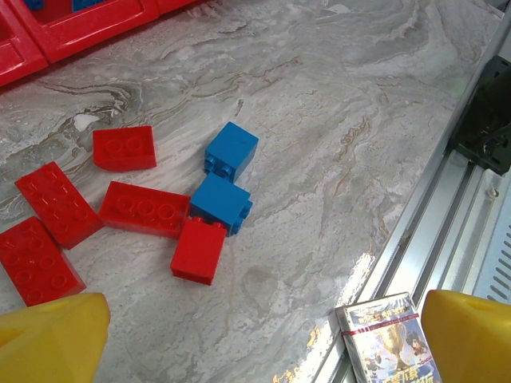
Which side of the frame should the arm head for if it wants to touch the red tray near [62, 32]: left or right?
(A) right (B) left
B
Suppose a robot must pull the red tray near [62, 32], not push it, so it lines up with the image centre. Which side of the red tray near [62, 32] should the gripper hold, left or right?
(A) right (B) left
A
